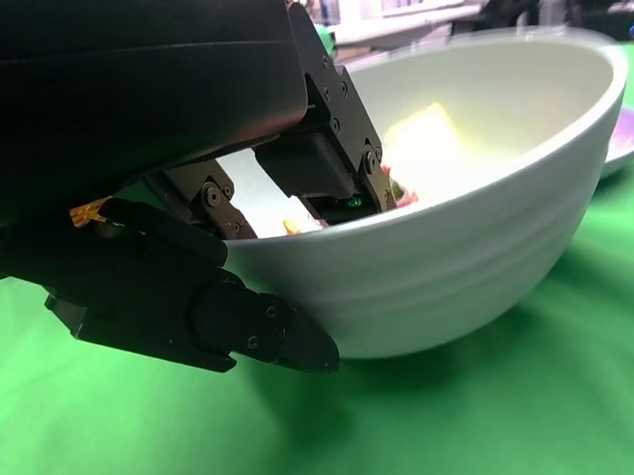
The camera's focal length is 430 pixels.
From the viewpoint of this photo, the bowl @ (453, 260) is 12.5 cm away.
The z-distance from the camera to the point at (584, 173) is 13.2 cm.
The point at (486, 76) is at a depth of 24.4 cm.
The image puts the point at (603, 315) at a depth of 19.6 cm.
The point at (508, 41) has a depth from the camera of 22.5 cm.
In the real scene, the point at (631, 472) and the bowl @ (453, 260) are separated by 9.5 cm, point to point.
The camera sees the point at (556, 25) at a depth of 258.7 cm.
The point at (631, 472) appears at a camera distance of 13.8 cm.
